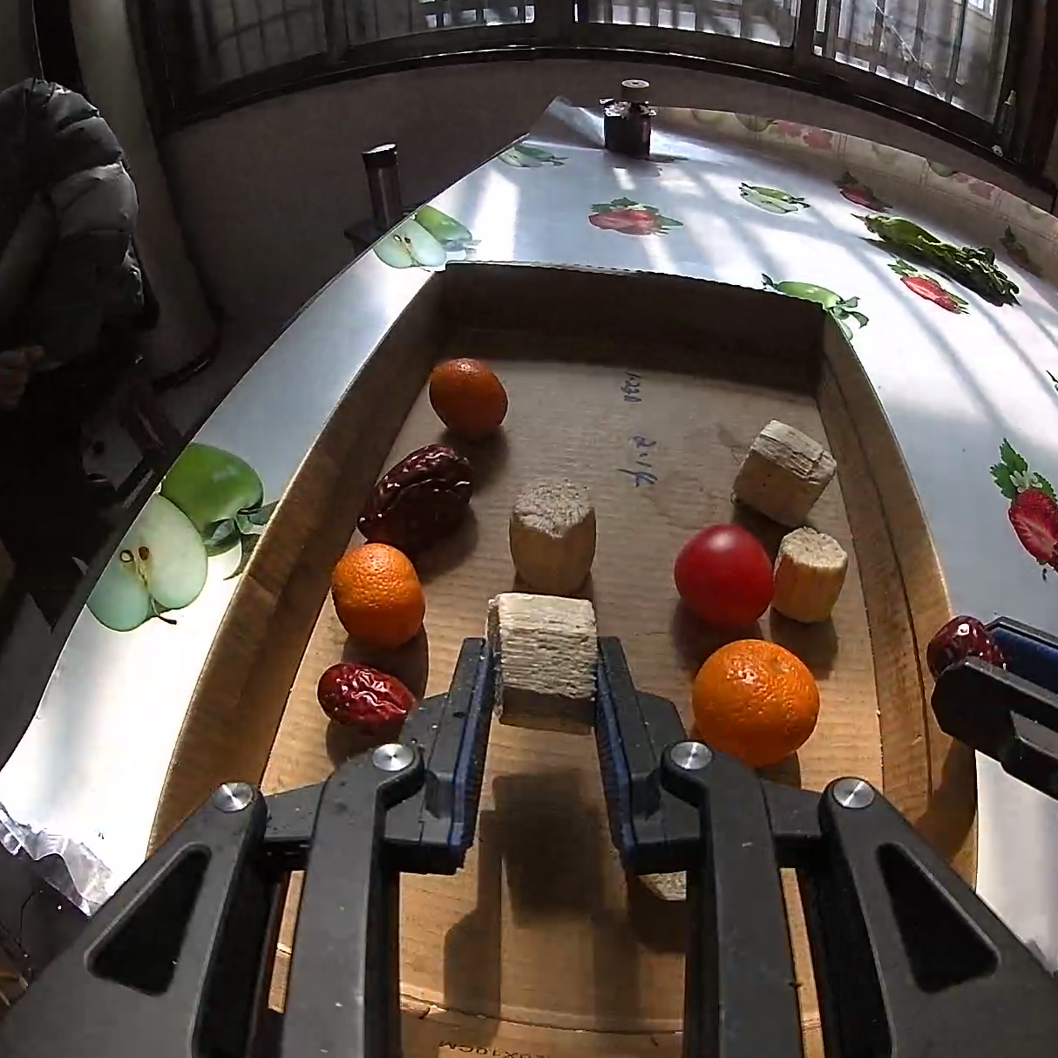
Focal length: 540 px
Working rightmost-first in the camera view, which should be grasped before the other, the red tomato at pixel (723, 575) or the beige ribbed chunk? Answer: the red tomato
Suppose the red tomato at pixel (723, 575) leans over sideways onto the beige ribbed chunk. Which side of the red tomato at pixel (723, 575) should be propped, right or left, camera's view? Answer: left
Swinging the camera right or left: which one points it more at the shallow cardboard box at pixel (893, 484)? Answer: right
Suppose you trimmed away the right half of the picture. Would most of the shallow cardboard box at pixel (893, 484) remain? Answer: no
